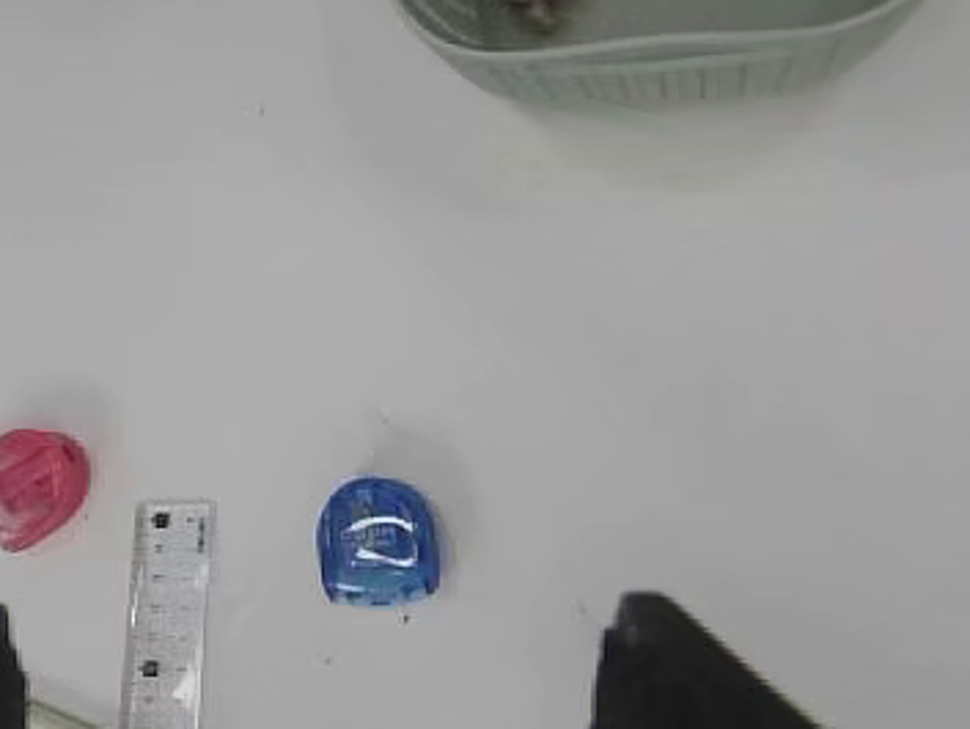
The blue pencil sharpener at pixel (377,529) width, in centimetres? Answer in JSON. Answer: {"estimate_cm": 3.8}
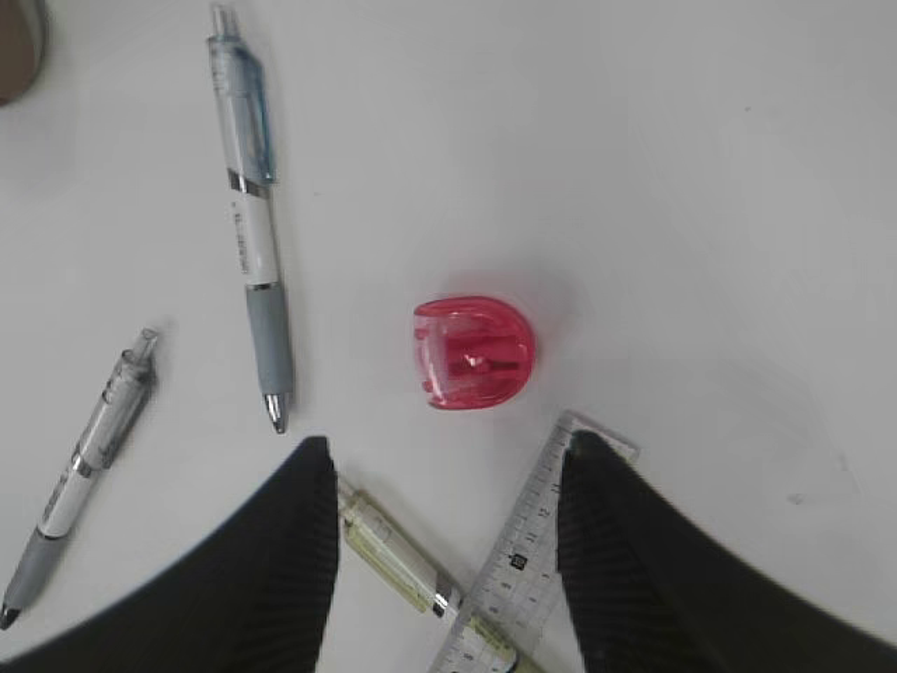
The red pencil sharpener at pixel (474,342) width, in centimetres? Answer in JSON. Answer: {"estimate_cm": 3.9}
